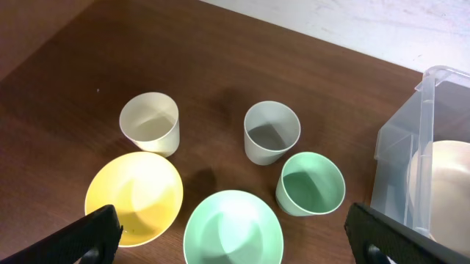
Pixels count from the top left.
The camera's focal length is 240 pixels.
[request] Which direction and how far sideways to align the fingertips with the container at 431,119 in centimeters? Number only. Use signs: + is left.
[reply] -21.7
[request] From the fingertips, how far forward (along the gripper axis) is the yellow bowl at 136,184 in centimeters? Number only.
[reply] 21.2
[request] Sideways move to line up with the yellow bowl at 136,184, please. Report lengths in centimeters. Number only. Count left as positive.
[reply] 14.7
[request] How far is it, along the gripper's heading, from the fingertips to the container at 431,119 in centimeters? Number only.
[reply] 17.0
